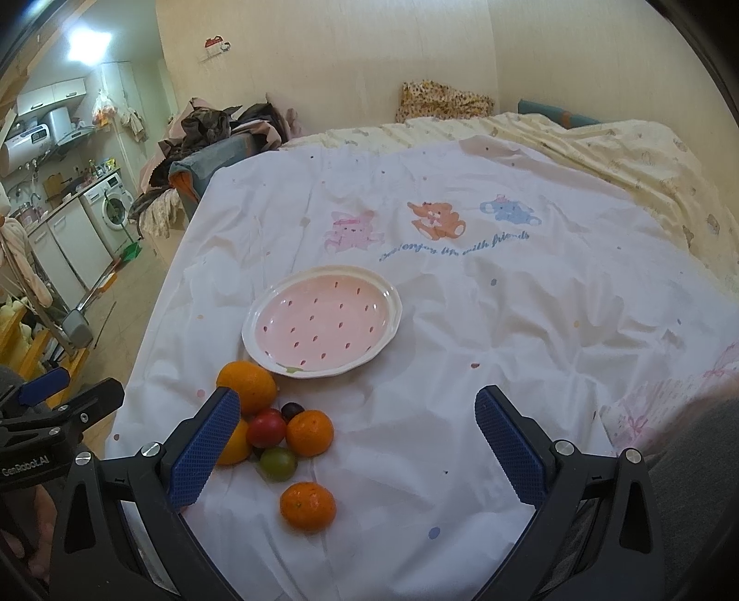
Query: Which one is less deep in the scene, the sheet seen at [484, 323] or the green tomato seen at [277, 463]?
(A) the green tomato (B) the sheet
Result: A
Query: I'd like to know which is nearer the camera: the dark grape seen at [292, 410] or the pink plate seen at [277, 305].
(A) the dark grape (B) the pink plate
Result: A
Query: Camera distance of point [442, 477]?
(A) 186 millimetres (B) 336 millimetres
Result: A
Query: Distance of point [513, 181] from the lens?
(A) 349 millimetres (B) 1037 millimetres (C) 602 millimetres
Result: C
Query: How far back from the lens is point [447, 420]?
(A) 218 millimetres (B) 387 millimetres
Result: A
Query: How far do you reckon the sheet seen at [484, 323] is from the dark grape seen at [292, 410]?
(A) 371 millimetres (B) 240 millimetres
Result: B
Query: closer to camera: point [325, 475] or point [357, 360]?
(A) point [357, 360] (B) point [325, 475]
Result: B
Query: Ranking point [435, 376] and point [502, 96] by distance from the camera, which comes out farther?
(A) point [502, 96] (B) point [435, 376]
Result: A
